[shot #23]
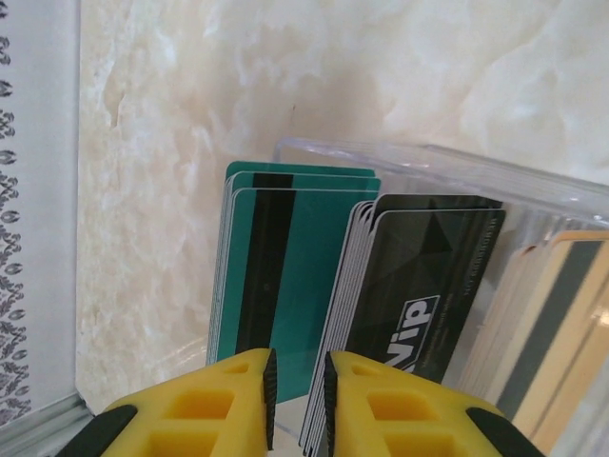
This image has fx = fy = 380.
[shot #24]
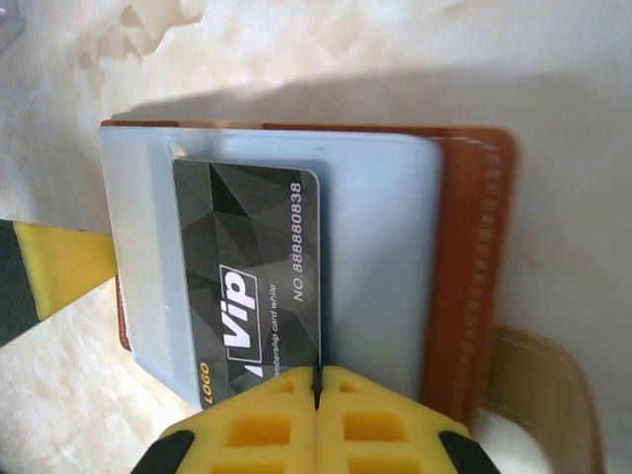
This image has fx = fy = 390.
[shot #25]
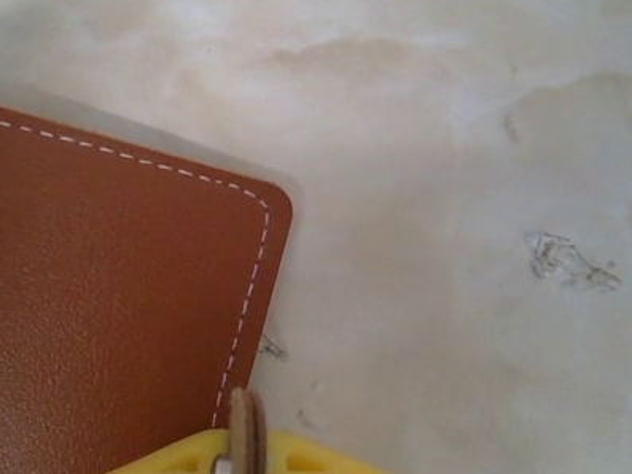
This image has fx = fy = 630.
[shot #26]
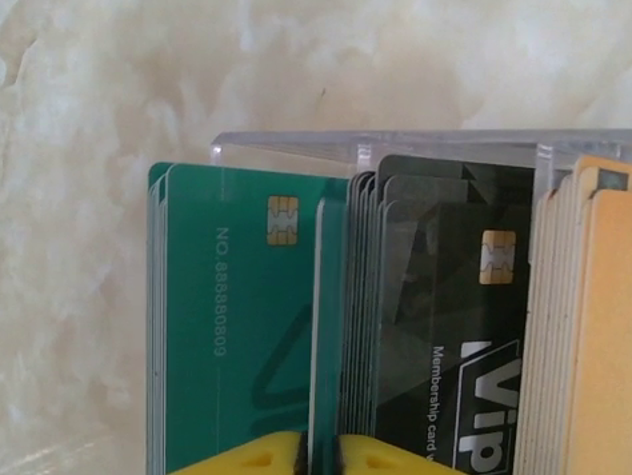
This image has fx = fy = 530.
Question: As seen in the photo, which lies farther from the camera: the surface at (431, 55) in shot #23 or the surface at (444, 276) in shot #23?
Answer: The surface at (431, 55) in shot #23.

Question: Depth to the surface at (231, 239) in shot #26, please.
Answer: 4.1 inches.

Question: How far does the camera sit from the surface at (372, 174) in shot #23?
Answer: 5.0 inches.

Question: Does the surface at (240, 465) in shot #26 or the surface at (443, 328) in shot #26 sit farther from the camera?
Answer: The surface at (443, 328) in shot #26.

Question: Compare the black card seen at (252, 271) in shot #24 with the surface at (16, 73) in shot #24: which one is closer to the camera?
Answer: The black card seen at (252, 271) in shot #24.

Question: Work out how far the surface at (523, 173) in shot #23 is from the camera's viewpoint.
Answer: 5.0 inches.

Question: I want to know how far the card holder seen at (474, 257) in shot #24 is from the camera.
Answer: 3.1 inches.

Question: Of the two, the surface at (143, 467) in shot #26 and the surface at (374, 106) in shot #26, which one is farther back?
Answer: The surface at (143, 467) in shot #26.

